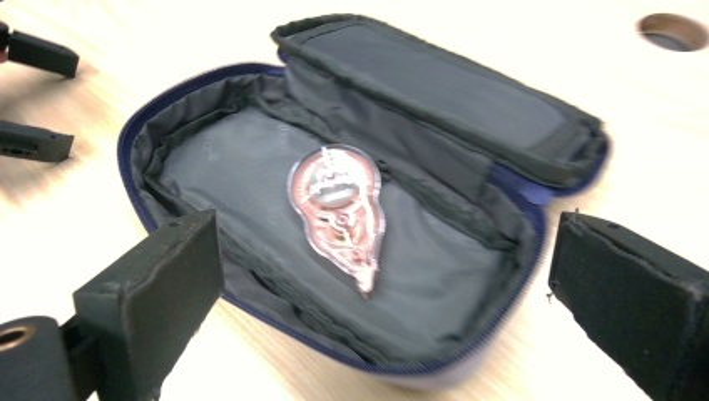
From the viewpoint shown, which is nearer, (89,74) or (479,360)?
(479,360)

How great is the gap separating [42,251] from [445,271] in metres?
0.24

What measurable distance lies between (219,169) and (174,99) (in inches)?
1.95

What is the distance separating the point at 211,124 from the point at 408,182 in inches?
5.41

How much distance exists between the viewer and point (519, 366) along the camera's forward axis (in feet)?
0.56

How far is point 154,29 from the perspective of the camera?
33.3 centimetres

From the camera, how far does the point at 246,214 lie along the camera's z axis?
0.673ft

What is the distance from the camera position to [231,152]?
231 millimetres

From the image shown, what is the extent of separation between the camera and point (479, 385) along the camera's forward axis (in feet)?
0.55

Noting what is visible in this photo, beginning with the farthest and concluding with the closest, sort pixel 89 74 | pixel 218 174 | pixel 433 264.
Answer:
1. pixel 89 74
2. pixel 218 174
3. pixel 433 264

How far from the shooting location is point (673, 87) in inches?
9.97

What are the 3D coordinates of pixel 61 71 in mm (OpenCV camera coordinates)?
(-237, -106, 293)

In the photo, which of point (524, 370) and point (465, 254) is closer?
point (524, 370)

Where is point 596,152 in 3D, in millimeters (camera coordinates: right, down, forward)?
(126, -25, 187)

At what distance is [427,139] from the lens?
7.81 inches

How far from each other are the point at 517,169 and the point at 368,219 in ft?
0.27

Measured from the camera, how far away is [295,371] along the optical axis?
175 mm

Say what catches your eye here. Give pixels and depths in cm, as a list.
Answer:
- case (467, 92): 21.1 cm
- dispenser (338, 208): 20.8 cm
